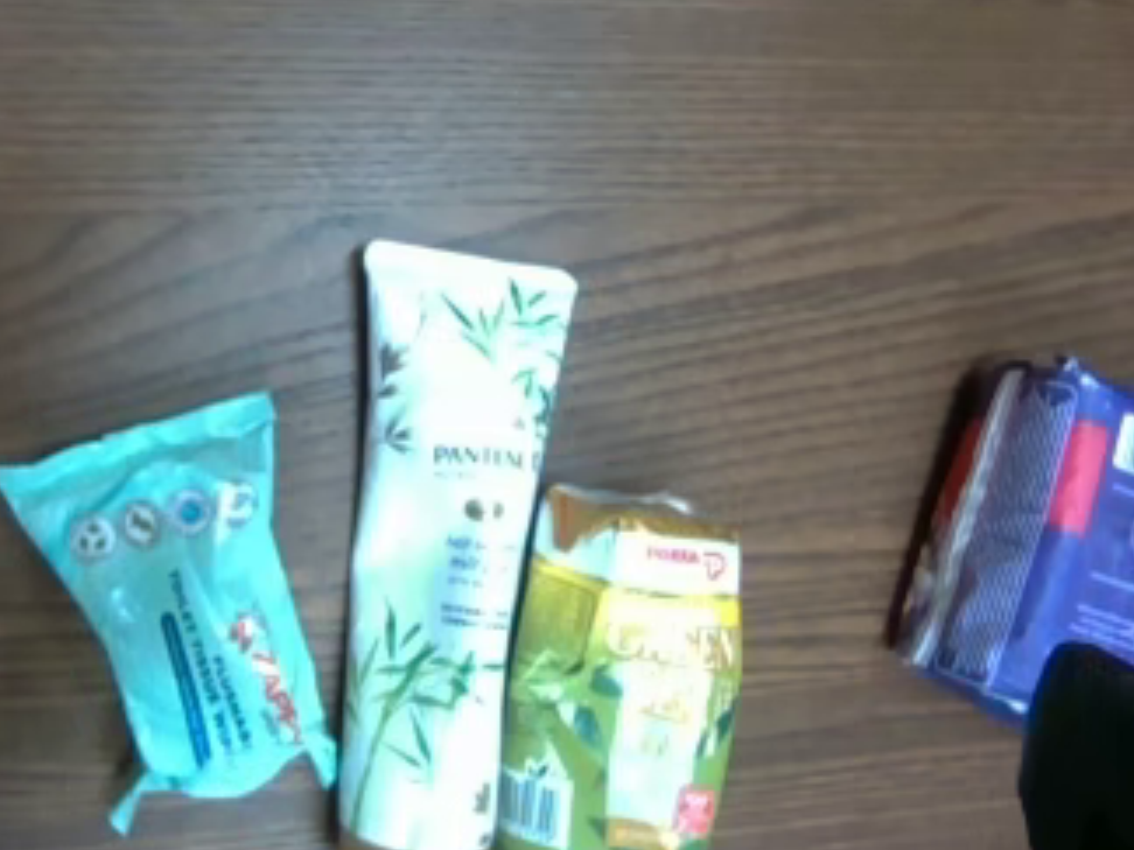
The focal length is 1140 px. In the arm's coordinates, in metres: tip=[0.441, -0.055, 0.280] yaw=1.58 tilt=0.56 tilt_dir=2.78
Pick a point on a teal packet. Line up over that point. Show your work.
Teal packet: at (145, 508)
Where the gripper would land: (213, 460)
Error right in the picture ~ -0.021 m
Error up in the picture ~ -0.014 m
Picture right, in the arm's axes = (cos(yaw), sin(yaw)) = (cos(1.58), sin(1.58)) = (-0.009, 1.000)
Picture up, in the arm's axes = (-sin(yaw), cos(yaw)) = (-1.000, -0.009)
Move = error right * picture right + error up * picture up = -0.021 * (-0.009, 1.000) + (-0.014) * (-1.000, -0.009) = (0.014, -0.021) m
Goal = tip + move = (0.441, -0.055) + (0.014, -0.021) = (0.455, -0.076) m
Distance to move = sqrt(0.014**2 + (-0.021)**2) = 0.025 m
Lined up already (within 0.02 m)? 0.025 >= 0.02, so no
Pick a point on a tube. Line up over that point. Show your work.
Tube: at (463, 313)
Where the gripper would land: (213, 460)
Error right in the picture ~ 0.079 m
Error up in the picture ~ 0.048 m
Picture right, in the arm's axes = (cos(yaw), sin(yaw)) = (cos(1.58), sin(1.58)) = (-0.009, 1.000)
Picture up, in the arm's axes = (-sin(yaw), cos(yaw)) = (-1.000, -0.009)
Move = error right * picture right + error up * picture up = 0.079 * (-0.009, 1.000) + 0.048 * (-1.000, -0.009) = (-0.049, 0.079) m
Goal = tip + move = (0.441, -0.055) + (-0.049, 0.079) = (0.392, 0.024) m
Distance to move = sqrt((-0.049)**2 + 0.079**2) = 0.093 m
Lined up already (within 0.02 m)? 0.093 >= 0.02, so no
